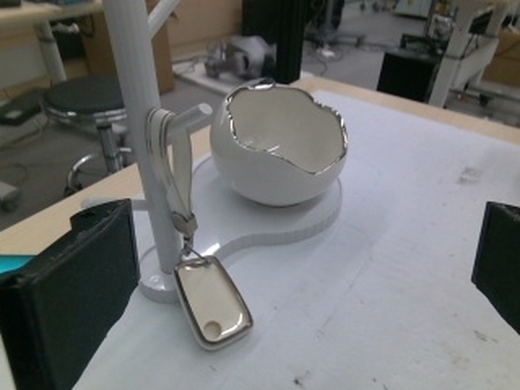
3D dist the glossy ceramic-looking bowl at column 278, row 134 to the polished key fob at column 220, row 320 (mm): 212
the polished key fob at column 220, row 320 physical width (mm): 39
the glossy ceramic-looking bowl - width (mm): 123
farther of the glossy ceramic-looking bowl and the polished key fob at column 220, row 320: glossy ceramic-looking bowl
